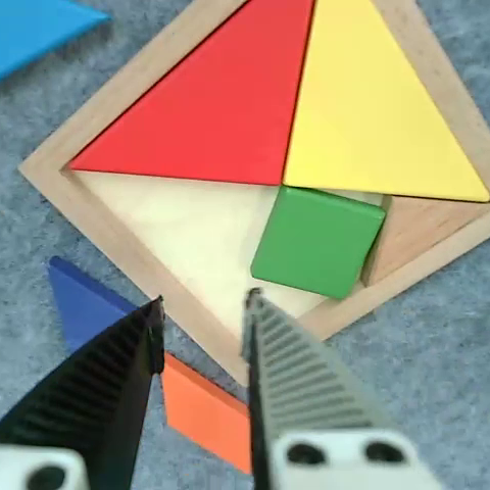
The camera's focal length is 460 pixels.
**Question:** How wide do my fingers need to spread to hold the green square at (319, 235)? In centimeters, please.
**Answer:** 3.6 cm.

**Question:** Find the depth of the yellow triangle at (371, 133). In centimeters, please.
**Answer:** 14.2 cm.

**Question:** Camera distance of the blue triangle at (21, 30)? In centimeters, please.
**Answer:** 13.3 cm.

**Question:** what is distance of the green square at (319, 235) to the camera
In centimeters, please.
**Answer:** 15.6 cm.

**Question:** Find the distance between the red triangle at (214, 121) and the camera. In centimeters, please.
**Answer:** 14.1 cm.

